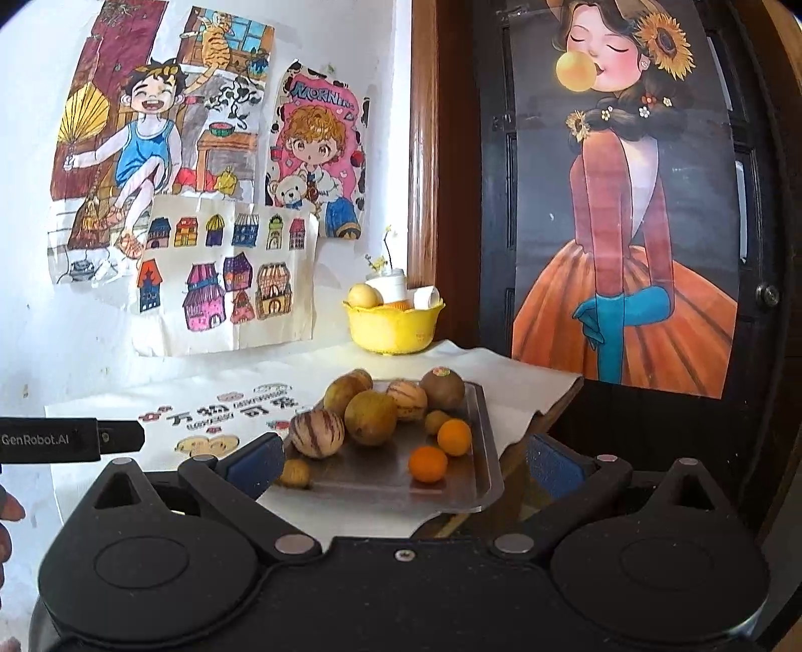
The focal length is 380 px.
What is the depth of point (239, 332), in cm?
61.7
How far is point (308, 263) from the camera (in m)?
0.721
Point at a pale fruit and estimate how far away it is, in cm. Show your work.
Location: (363, 296)
Edges: (347, 295), (381, 295)
Size in the image = 381 - 347 = 34 px
Real size: about 6.3 cm
Distance from the camera = focal length * real size / size in the image = 380 * 6.3 / 34 = 70.4 cm
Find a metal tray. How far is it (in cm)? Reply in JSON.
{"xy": [480, 451], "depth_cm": 33.4}
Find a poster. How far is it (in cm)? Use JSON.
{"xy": [626, 225], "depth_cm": 75.7}
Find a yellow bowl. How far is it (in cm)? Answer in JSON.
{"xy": [394, 326], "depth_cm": 69.6}
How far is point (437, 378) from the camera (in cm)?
45.3
